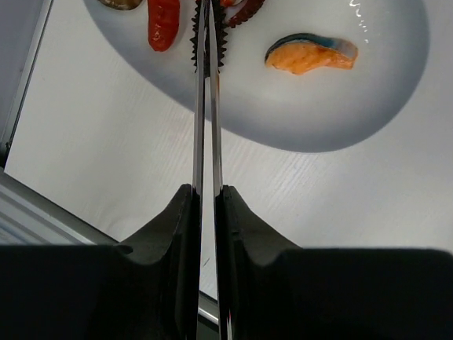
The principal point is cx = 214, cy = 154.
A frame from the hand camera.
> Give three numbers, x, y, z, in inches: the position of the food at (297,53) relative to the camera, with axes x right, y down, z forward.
(2.9, -3.5, 10.6)
